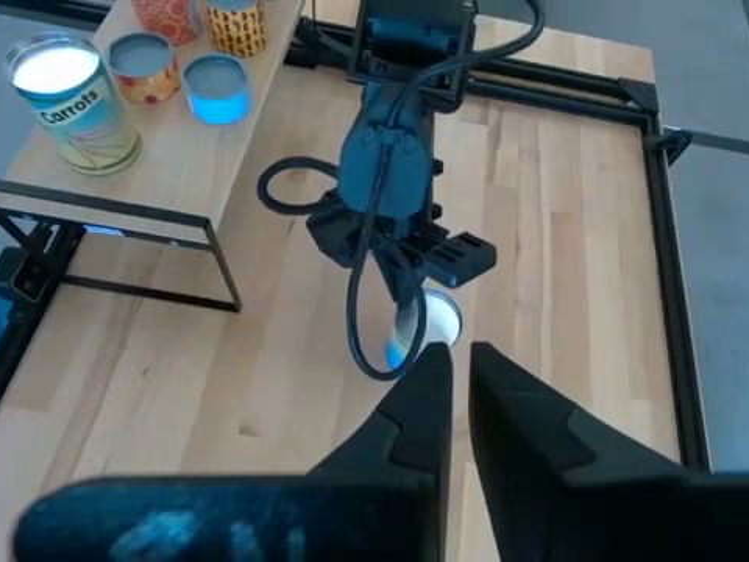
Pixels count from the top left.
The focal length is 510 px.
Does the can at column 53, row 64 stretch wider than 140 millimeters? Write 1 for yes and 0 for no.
0

